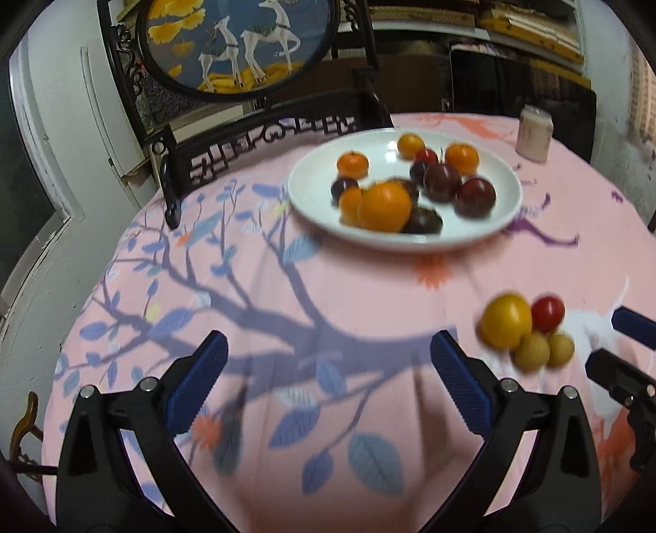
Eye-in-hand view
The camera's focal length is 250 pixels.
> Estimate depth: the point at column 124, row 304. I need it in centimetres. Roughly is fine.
22
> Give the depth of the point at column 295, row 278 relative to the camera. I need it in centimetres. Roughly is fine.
20
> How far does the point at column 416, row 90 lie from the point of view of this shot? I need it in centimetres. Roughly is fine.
86
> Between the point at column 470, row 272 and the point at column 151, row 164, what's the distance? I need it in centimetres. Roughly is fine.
156
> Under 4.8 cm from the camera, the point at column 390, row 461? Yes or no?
no
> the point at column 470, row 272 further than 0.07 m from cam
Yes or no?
yes
